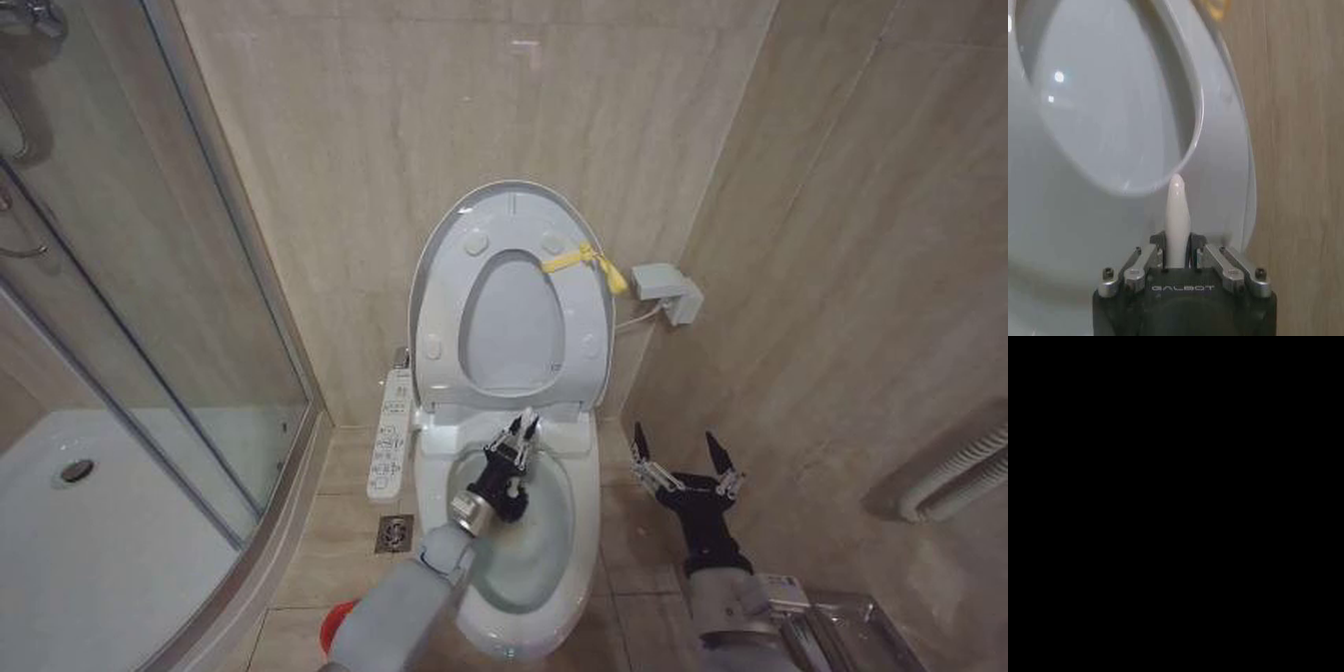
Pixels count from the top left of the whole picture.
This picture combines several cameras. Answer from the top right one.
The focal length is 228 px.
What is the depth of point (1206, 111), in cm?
29.4
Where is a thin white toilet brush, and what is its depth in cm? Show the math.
Pixel: (1176, 216)
Edge pixels: (1166, 221), (1190, 221)
Span in the image = 1190 − 1166 = 24 px
Real span ≈ 2.0 cm
Distance = focal length × real span / span in the image = 228 × 2.0 / 24 = 19.0 cm
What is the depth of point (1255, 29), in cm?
74.1
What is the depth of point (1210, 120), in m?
0.292
